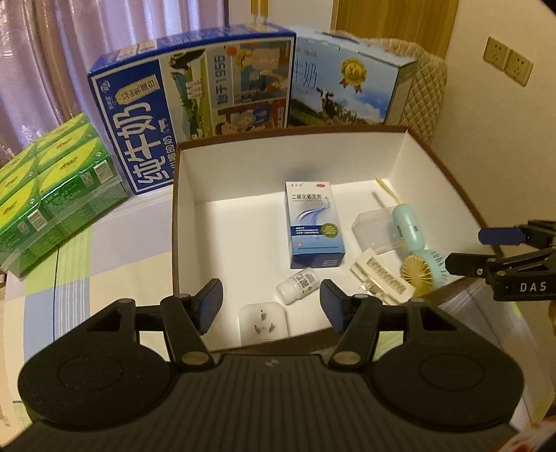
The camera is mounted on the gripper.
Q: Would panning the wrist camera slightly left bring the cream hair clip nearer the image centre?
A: No
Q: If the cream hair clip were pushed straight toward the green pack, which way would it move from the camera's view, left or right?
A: Left
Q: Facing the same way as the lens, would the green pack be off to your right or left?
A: Left
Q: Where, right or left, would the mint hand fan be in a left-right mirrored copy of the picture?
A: Left
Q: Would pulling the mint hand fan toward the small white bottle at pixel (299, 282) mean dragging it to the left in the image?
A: Yes
